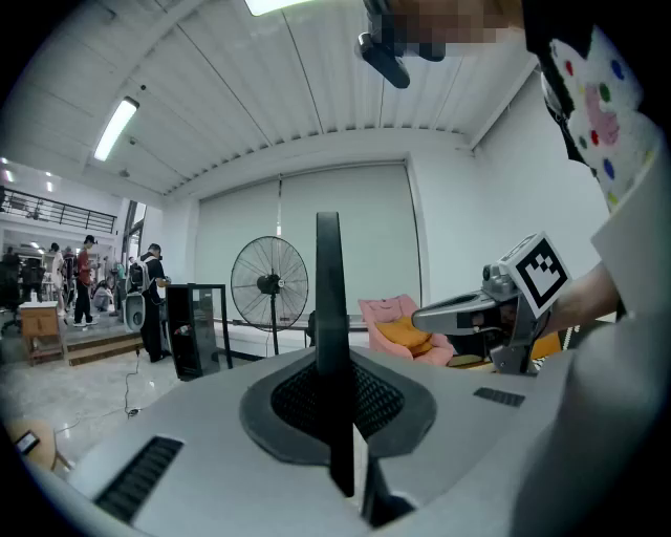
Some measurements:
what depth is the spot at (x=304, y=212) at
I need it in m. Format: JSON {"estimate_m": 1.980}
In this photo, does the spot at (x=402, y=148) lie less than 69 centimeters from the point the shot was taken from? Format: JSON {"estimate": false}
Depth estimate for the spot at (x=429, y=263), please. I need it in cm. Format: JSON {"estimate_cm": 151.4}
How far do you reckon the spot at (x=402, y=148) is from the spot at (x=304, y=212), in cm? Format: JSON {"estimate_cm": 149.2}
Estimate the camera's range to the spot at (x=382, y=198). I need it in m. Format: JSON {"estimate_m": 1.826}
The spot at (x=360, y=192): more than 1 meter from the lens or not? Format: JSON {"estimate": true}
